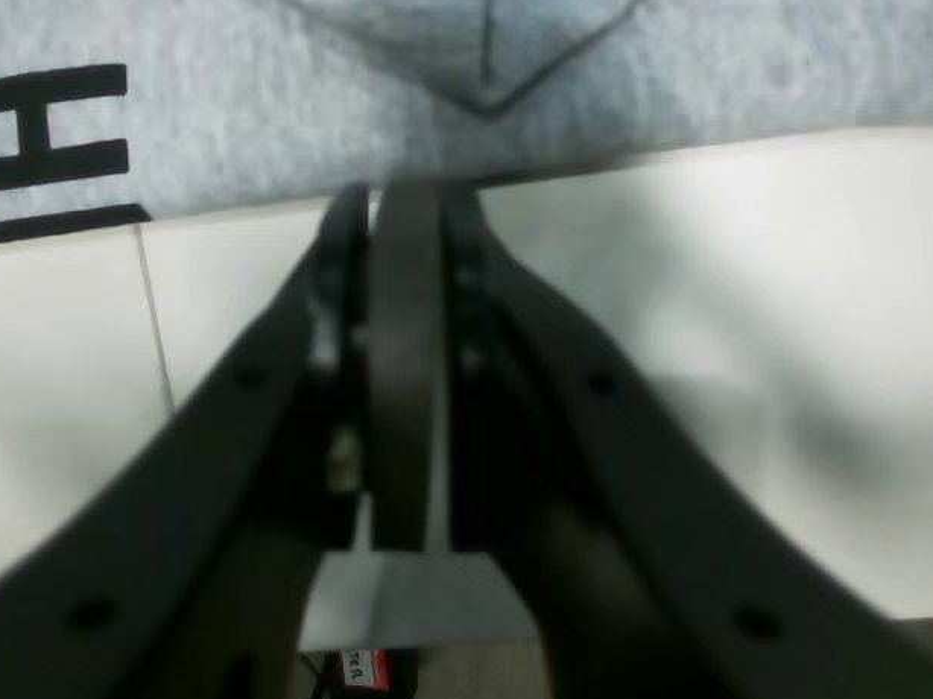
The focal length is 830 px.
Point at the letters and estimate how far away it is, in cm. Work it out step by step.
Position in the image: (38, 146)
Endpoints: (30, 74), (44, 182)
Apparent size = √((44 - 30)² + (182 - 74)²) = 109 px
Physical size ≈ 1.8 cm
Distance = focal length × physical size / apparent size = 830 × 1.8 / 109 = 13.7 cm
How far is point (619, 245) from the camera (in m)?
0.131
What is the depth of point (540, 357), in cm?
8.5
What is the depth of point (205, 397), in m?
0.080
